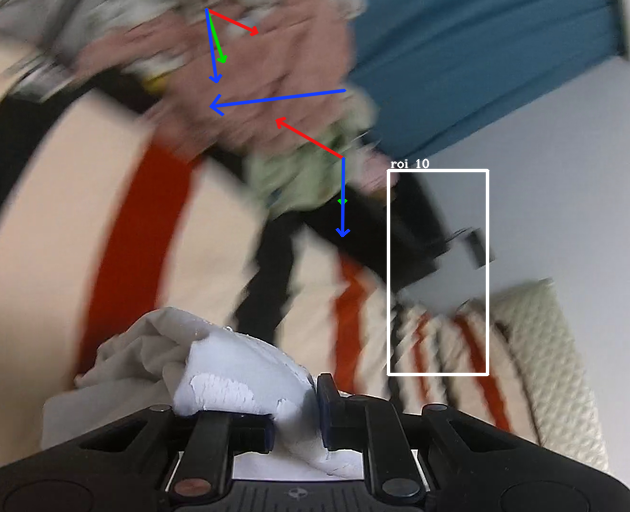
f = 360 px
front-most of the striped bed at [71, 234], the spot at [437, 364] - The striped bed at [71, 234]
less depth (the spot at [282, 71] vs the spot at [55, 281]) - The spot at [55, 281]
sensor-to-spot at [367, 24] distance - 128cm
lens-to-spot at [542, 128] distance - 153cm
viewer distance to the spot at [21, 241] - 24cm
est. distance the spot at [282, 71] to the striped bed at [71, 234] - 76cm
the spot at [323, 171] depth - 122cm
